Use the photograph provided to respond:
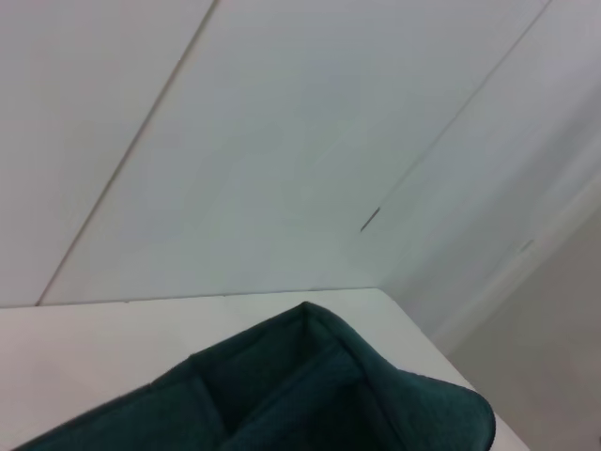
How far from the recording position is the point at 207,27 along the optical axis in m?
0.363

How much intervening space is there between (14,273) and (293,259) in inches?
12.82

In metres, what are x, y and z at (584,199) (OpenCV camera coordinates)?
(0.670, -0.066, 1.337)

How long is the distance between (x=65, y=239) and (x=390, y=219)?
1.451 feet

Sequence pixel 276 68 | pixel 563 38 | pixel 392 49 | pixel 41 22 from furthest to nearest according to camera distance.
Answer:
pixel 563 38 → pixel 392 49 → pixel 276 68 → pixel 41 22

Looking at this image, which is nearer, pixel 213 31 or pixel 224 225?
pixel 213 31

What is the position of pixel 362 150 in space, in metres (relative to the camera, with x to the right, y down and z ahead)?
(0.070, -0.079, 0.584)

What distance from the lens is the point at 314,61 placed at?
0.443m

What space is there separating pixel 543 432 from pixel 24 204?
1.619 metres

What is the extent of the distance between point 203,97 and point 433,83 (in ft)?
0.868

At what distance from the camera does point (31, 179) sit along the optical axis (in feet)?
1.217

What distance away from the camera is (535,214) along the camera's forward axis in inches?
46.24

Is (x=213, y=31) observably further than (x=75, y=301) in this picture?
No

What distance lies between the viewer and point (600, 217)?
1.537 metres

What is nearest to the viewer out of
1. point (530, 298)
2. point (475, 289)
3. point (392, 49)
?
point (392, 49)

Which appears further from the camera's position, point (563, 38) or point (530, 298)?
point (530, 298)

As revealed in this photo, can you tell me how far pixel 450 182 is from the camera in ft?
2.576

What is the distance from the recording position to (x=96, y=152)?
385 millimetres

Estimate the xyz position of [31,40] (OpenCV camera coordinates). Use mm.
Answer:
(-139, -99, 305)

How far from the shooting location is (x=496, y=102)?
684 millimetres

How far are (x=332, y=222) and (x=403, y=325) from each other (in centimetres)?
30.6

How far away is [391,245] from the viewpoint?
2.730 feet

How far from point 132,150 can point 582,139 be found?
2.782ft
